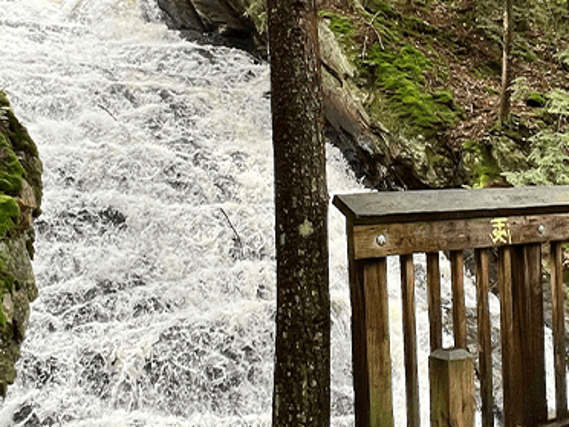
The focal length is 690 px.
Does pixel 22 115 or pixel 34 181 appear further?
pixel 22 115

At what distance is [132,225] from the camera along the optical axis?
7.40m

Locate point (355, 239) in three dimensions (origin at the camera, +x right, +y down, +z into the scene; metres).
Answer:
(0.27, 0.09, 2.50)

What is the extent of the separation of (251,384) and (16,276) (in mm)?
2009

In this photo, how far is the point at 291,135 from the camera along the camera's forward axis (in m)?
2.99

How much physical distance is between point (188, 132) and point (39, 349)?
13.8ft

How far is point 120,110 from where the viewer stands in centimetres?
954

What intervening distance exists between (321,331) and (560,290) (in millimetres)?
1061

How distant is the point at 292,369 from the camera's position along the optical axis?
3.00 meters

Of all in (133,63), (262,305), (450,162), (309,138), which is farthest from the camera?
(133,63)

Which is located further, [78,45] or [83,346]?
[78,45]

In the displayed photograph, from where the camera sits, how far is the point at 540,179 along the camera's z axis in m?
7.70

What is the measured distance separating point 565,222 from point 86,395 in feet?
12.9

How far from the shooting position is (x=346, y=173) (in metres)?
9.15

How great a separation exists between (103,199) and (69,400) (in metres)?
2.71

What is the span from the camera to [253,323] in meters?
6.38

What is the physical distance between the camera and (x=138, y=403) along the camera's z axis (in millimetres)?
5528

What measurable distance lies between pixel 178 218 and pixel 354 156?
112 inches

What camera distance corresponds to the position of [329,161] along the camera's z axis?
9294 mm

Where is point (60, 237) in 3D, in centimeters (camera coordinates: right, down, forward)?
(-212, 23, 707)

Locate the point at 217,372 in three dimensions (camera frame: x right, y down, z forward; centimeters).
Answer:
(-52, 131, 586)

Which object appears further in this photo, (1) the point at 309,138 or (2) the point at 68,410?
(2) the point at 68,410

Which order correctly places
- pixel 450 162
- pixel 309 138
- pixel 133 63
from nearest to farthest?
pixel 309 138, pixel 450 162, pixel 133 63
